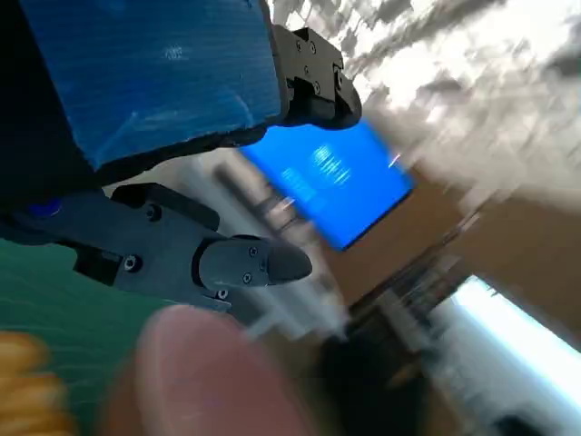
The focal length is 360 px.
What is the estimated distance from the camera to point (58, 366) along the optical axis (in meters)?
0.276

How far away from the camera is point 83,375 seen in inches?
11.38

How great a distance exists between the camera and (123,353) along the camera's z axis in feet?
1.117
